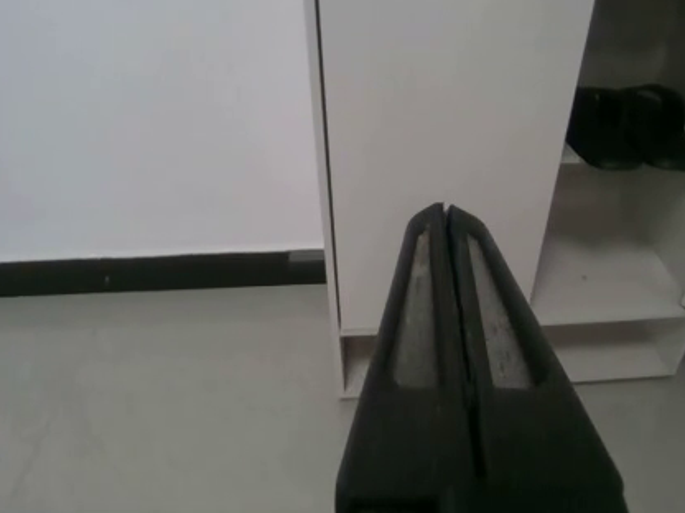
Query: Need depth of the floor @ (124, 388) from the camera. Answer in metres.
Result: 0.883m.
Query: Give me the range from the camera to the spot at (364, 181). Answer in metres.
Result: 0.565m.
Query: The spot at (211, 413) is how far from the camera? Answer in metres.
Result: 0.838m.
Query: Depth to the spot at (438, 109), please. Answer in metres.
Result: 0.521m.
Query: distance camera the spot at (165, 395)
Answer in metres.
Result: 0.866m.
